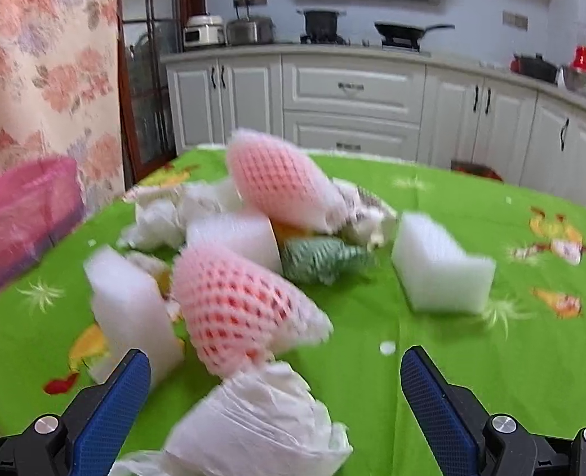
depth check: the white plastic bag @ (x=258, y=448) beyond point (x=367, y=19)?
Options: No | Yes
No

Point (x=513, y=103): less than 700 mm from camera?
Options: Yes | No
No

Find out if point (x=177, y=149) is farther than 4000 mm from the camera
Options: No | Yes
No

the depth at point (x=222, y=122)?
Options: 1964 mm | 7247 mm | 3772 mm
1964 mm

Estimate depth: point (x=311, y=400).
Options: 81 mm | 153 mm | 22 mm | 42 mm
153 mm

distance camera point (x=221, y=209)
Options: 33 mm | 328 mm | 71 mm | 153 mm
328 mm

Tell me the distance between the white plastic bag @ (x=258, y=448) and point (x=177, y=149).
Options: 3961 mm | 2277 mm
2277 mm

